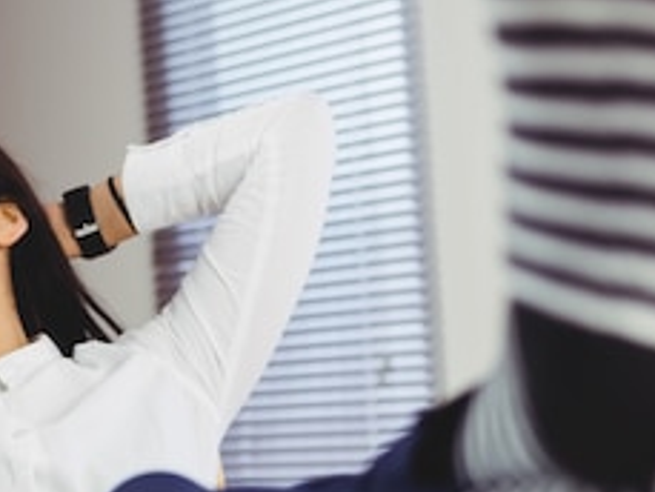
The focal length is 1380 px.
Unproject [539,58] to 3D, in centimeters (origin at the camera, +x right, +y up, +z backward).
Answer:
(9, 8, -57)

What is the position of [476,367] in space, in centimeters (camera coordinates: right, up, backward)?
(29, -24, -269)

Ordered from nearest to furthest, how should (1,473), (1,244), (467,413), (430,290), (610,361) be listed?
(610,361) < (467,413) < (1,473) < (1,244) < (430,290)

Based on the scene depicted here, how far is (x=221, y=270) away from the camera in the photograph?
1894 millimetres

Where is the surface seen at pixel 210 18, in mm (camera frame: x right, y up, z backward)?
(-272, 526, -3232)

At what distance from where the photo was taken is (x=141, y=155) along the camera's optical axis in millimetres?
2002

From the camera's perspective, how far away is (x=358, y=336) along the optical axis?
2.89 metres

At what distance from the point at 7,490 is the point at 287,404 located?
1443 mm

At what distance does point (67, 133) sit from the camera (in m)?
3.54

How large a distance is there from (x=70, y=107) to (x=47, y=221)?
1.60 meters

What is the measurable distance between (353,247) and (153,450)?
1216 mm

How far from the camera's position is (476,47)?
2.70m

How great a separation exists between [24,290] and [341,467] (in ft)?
3.85

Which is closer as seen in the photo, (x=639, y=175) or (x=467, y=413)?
(x=639, y=175)

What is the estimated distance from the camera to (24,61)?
145 inches

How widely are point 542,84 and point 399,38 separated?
2.30 meters

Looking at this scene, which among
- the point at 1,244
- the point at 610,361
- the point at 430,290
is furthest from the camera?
the point at 430,290

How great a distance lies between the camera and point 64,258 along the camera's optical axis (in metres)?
2.00

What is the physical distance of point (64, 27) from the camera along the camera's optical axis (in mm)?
3576

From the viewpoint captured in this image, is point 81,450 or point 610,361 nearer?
point 610,361

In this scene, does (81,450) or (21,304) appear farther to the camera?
(21,304)

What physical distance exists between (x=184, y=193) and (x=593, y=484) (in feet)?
4.68

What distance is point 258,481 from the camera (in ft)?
9.93
